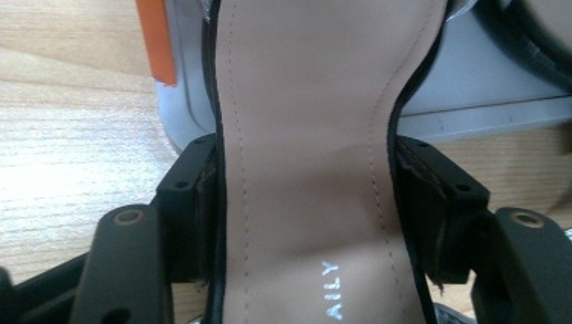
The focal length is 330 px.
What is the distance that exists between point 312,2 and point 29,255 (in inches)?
4.47

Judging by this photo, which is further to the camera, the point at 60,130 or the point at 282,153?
the point at 60,130

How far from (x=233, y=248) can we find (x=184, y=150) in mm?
31

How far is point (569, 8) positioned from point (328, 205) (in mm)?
138

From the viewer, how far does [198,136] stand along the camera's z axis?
10.6 cm

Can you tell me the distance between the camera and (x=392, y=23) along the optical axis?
3.85 inches

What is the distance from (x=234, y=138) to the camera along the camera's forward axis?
0.278 feet

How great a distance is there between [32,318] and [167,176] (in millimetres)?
36

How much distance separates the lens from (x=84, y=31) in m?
0.118

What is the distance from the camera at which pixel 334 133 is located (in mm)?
87

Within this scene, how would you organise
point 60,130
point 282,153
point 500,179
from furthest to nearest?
point 500,179
point 60,130
point 282,153

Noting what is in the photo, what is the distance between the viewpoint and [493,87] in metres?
0.140

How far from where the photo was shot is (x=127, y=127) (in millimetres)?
114

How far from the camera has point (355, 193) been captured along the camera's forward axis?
8.2 centimetres

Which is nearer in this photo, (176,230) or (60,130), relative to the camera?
(176,230)

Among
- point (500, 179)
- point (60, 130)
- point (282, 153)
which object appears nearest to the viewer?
point (282, 153)

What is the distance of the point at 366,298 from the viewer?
7.2cm

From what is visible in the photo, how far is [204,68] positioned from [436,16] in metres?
0.075

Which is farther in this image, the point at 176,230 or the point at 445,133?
the point at 445,133

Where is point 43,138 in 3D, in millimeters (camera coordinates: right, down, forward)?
(-79, -8, 108)

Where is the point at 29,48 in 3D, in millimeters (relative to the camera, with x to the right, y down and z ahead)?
(-87, -39, 113)

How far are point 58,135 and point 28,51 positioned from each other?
0.105 ft

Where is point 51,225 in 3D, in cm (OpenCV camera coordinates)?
(-7.3, 2.0, 10.3)
